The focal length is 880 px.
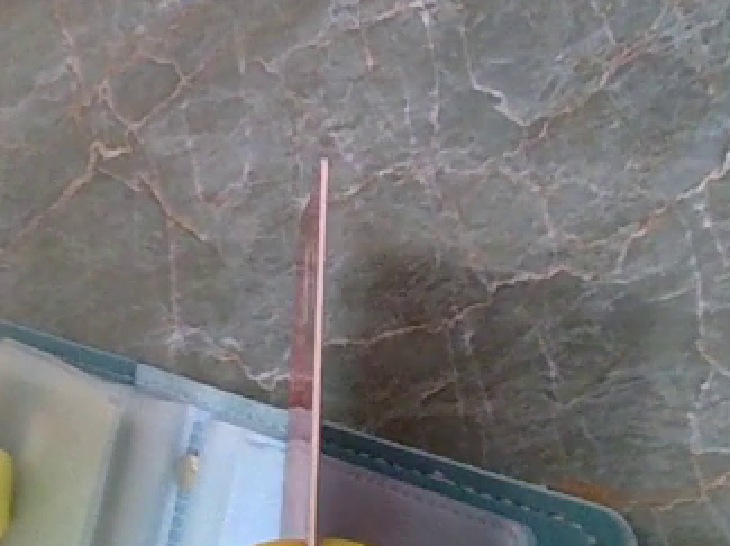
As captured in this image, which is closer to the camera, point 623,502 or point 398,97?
point 623,502

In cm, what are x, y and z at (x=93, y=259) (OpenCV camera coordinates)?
(-6.0, -0.3, 18.9)

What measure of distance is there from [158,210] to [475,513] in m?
0.09

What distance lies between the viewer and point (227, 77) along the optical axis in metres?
0.17

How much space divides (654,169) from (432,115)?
0.125ft

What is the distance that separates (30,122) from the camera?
214 millimetres

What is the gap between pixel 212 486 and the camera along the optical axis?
0.489 feet

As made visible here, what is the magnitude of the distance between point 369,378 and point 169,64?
3.44 inches

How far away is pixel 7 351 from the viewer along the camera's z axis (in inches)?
7.36

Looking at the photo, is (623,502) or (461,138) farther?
(461,138)

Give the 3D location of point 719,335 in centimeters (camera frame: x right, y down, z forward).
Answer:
(4.4, 0.8, 11.2)

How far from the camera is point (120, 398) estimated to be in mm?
161

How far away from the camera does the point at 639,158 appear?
122 mm

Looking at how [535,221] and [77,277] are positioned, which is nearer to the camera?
[535,221]

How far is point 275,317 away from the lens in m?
0.15

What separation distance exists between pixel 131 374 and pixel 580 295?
0.09m

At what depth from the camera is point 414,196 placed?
0.14 metres

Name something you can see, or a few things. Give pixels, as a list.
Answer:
- red credit card [315, 329]
